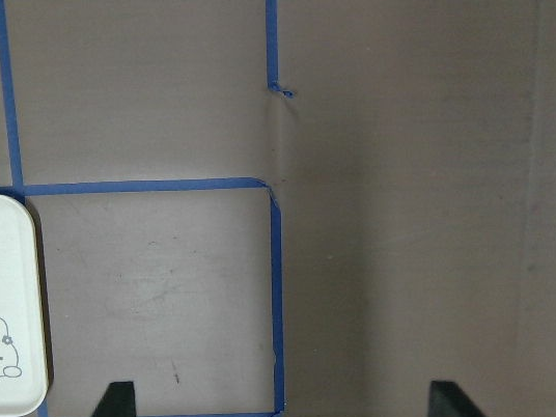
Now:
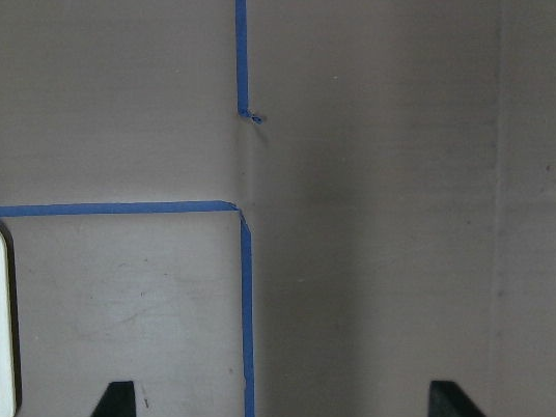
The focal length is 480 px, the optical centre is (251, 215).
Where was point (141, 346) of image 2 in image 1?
[171, 324]
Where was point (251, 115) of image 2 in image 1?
[281, 89]
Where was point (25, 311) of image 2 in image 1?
[54, 290]
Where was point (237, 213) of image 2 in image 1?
[266, 190]
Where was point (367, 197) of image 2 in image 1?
[399, 172]
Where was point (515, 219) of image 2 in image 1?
[548, 193]
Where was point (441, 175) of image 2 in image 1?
[474, 149]
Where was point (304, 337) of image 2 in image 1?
[334, 313]
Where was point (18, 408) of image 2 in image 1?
[50, 384]
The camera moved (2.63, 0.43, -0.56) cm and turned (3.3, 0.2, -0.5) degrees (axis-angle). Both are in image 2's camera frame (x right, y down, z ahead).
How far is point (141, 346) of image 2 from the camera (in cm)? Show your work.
In image 1: (171, 324)
Lens distortion: small
Without the rotation = (171, 324) rotated by (-3.3, -0.2, 0.5) degrees = (167, 353)
Shift in x = 167 - 141 = 26 px
Pixels from centre = 167 - 251 = -84 px
Depth = (focal length * move right - pixels from centre * move ahead) / shift = (480 * 2.63 - (-84) * (-0.56)) / 26 = (1262.4 - 47.04) / 26 = 1215.36 / 26 = 46.7 cm
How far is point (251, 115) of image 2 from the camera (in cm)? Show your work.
In image 1: (281, 89)
Lens distortion: small
Without the rotation = (281, 89) rotated by (-3.3, -0.2, 0.5) degrees = (280, 118)
Shift in x = 280 - 251 = 29 px
Pixels from centre = 280 - 251 = 29 px
Depth = (focal length * move right - pixels from centre * move ahead) / shift = (480 * 2.63 - 29 * (-0.56)) / 29 = (1262.4 - (-16.24)) / 29 = 1278.64 / 29 = 44.1 cm
